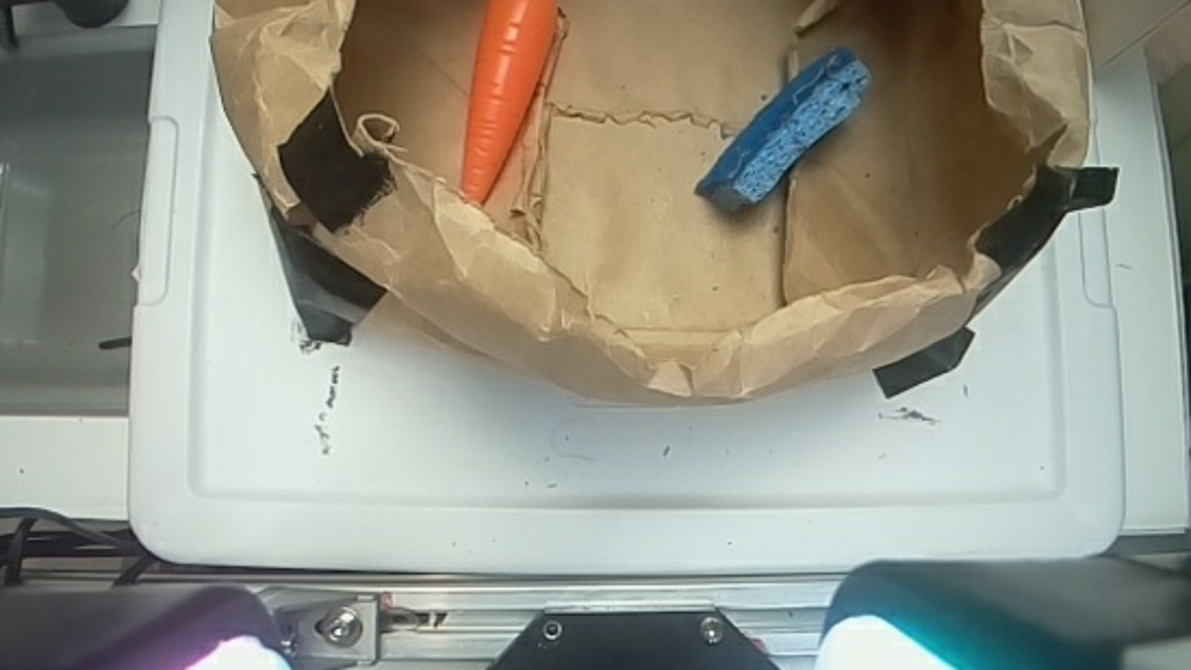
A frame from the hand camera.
What distance is there between the blue sponge located at [788, 131] and the white tray located at [630, 480]?
[A] 14.8 cm [B] 23.3 cm
A
What would the blue sponge measure tip to tip?
[A] 4.4 cm [B] 7.4 cm
B
Tell me: the grey sink or the blue sponge, which is nearer the camera?
[A] the blue sponge [B] the grey sink
A
Tell me the distance from the camera to the white tray.
[A] 54.7 cm [B] 28.7 cm
B
